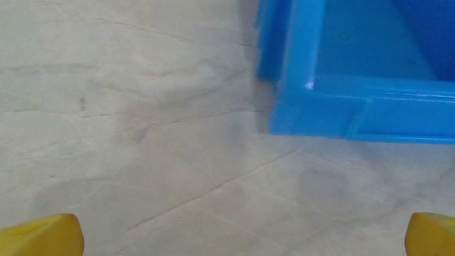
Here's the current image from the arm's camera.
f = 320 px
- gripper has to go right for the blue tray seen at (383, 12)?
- Yep
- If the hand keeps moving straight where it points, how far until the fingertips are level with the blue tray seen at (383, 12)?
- Approximately 23.1 cm
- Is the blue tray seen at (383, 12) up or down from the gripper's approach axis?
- Up
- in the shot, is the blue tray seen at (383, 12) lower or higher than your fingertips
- Higher
